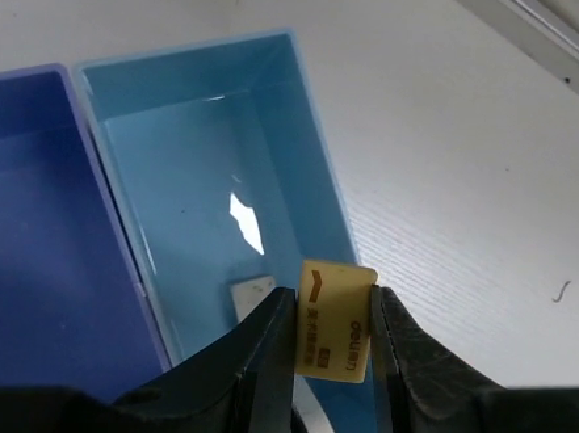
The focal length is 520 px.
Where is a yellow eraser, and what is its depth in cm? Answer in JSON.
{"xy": [332, 309], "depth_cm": 13.5}
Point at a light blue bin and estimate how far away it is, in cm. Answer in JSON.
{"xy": [208, 135], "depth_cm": 23.8}
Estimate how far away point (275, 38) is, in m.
0.182
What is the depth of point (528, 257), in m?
0.310
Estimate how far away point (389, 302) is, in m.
0.125
